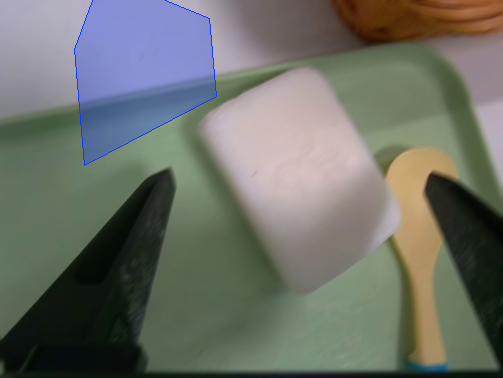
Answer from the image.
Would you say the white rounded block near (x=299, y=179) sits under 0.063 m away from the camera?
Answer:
no
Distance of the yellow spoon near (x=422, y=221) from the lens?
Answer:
0.164 m
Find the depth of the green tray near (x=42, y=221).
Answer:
0.147 m
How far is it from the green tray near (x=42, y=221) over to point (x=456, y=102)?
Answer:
0.212 m
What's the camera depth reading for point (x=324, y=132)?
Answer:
0.141 m
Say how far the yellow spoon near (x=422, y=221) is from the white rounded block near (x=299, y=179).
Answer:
0.074 m
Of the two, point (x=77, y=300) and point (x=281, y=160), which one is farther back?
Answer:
point (x=281, y=160)
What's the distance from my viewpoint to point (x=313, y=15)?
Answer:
0.182 m
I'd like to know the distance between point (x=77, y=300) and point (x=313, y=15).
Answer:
0.176 m
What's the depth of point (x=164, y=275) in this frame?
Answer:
0.151 m
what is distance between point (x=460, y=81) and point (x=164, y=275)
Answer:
0.179 m
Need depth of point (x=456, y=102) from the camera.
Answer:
0.177 m
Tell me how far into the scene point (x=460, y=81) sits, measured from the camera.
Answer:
0.173 m
